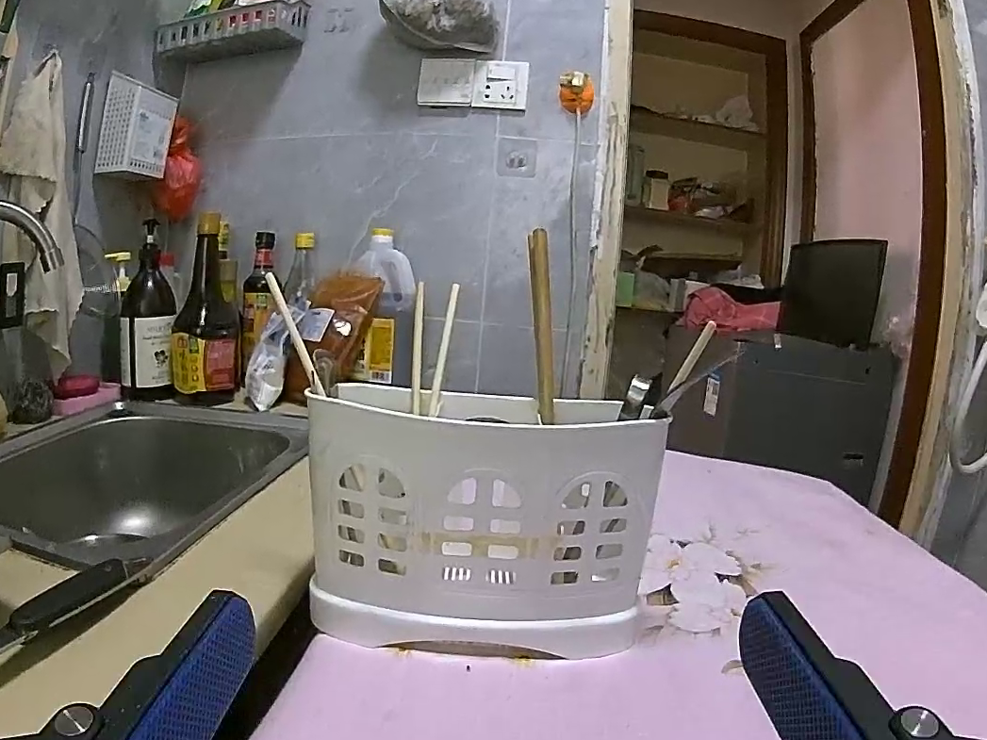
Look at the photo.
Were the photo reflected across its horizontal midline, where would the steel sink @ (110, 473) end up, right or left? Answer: Left
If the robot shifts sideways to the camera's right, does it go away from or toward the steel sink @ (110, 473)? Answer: Away from
